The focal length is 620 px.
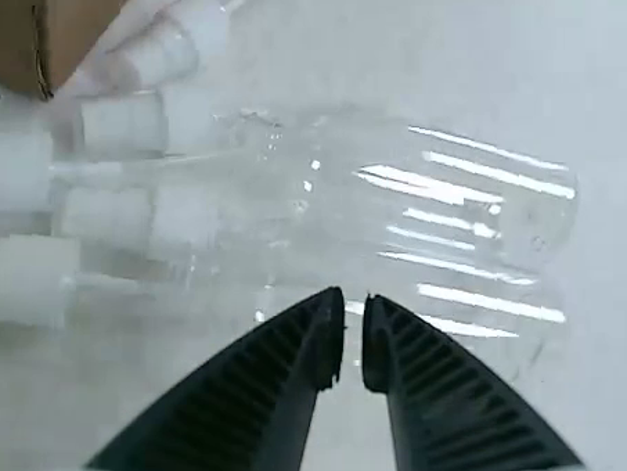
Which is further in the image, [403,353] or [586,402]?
[586,402]

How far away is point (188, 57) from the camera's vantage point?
0.794 feet

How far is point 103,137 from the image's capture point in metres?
0.22

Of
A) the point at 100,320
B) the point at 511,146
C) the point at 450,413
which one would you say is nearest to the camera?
the point at 450,413

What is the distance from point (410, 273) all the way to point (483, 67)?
0.12m

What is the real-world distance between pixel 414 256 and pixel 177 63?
4.60 inches

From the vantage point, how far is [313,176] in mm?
242

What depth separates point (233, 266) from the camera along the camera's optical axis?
0.718 ft

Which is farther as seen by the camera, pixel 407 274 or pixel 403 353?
pixel 407 274

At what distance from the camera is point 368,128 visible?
259 mm

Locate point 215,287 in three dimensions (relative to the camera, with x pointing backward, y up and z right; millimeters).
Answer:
(-214, -17, -33)

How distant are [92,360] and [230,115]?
0.10 m

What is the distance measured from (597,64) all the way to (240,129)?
8.20 inches

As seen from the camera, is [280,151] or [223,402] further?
[280,151]

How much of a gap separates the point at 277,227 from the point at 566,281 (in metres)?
0.13

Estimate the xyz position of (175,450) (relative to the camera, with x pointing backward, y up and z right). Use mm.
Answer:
(-91, -30, -19)

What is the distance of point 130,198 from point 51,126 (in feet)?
0.13

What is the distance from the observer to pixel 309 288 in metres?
0.22

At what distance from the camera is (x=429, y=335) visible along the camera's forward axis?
0.390 feet

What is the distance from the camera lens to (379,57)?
0.906ft

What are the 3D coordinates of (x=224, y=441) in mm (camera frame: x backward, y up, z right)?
(-93, -29, -12)

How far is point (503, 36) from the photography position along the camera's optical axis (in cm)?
31.0

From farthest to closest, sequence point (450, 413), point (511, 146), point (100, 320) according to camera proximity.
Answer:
1. point (511, 146)
2. point (100, 320)
3. point (450, 413)
